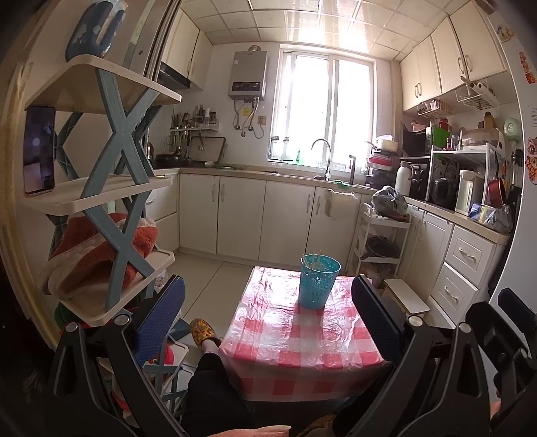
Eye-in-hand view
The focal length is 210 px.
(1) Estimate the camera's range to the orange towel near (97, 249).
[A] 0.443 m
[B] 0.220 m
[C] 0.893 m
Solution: [B] 0.220 m
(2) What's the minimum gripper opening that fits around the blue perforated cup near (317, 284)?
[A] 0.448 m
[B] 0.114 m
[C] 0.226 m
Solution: [B] 0.114 m
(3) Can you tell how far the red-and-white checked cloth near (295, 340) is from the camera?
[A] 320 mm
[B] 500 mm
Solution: [B] 500 mm
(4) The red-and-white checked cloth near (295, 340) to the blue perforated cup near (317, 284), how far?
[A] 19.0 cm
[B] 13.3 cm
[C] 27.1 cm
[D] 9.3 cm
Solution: [A] 19.0 cm
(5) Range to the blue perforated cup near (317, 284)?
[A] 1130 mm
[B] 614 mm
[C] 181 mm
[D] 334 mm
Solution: [B] 614 mm
